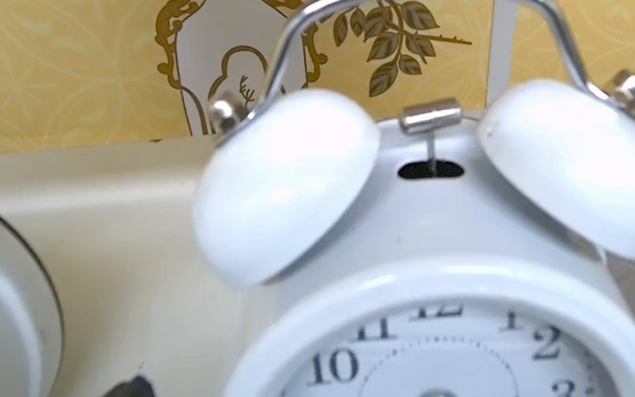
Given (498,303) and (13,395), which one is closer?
(498,303)

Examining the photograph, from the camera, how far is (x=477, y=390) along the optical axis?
0.093 m

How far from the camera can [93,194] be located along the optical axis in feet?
0.816

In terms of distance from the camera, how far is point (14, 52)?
53.4 centimetres

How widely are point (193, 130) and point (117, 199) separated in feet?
1.154

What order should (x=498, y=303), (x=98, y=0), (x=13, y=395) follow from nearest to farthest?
(x=498, y=303) < (x=13, y=395) < (x=98, y=0)

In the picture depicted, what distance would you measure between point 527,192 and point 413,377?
35 millimetres

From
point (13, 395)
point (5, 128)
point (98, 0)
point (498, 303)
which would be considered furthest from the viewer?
point (5, 128)

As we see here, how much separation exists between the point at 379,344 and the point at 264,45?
477mm

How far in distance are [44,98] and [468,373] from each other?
56.5 centimetres

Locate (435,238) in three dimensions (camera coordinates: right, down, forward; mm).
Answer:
(19, 6, 85)

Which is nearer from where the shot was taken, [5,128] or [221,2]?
[221,2]

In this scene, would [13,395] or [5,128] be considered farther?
[5,128]

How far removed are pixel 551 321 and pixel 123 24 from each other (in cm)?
51.7

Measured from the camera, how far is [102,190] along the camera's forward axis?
0.249 m

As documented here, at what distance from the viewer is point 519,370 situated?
0.090 meters

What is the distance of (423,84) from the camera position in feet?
1.839

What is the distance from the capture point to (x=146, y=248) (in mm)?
221

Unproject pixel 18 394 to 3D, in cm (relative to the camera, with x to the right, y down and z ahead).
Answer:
(-6.5, 3.9, 13.9)

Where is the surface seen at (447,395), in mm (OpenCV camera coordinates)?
(23, 30, 94)

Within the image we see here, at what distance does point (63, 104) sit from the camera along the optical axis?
1.860 ft

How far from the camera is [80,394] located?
7.09 inches

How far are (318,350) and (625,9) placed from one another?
574mm
